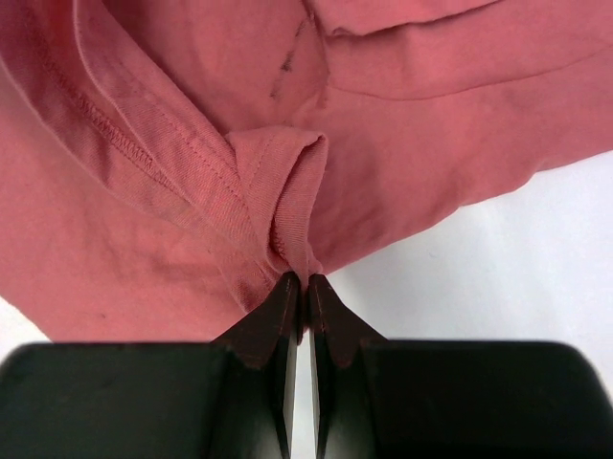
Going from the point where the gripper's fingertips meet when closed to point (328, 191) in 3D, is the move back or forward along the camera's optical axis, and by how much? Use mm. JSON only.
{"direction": "forward", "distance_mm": 42}

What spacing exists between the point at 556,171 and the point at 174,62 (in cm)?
19.8

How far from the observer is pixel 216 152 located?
0.161 meters

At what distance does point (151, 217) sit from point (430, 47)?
0.500ft

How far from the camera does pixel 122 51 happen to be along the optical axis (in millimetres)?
158

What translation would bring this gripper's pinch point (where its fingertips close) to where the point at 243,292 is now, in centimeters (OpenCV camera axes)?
(-2.8, 1.0, 3.0)

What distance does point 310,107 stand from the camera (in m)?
0.178

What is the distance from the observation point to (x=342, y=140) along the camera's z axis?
18.3 cm

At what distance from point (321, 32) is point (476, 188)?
106mm

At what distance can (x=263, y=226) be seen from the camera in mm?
145

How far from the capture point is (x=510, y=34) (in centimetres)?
16.8

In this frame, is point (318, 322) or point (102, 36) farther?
point (102, 36)

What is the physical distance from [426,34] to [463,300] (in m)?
0.143

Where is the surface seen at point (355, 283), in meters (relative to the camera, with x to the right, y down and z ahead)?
(0.030, 0.031, 0.213)

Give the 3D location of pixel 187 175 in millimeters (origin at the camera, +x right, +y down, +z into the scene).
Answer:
(-49, -22, 161)

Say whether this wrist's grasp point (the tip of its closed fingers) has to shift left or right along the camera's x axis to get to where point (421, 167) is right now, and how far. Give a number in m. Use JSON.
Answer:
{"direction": "right", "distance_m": 0.059}

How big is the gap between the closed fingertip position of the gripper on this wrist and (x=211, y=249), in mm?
54

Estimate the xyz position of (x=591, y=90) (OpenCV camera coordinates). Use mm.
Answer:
(136, -65, 175)

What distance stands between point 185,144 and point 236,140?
0.071 feet

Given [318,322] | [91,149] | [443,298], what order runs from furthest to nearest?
1. [443,298]
2. [91,149]
3. [318,322]

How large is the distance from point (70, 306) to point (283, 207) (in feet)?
0.448

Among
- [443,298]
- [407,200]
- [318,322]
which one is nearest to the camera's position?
[318,322]

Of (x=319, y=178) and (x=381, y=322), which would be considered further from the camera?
(x=381, y=322)

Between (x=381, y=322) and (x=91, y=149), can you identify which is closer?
(x=91, y=149)

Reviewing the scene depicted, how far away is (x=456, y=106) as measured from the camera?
0.179 metres

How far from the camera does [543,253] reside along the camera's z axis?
209 mm

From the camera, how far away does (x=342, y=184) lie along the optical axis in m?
0.191
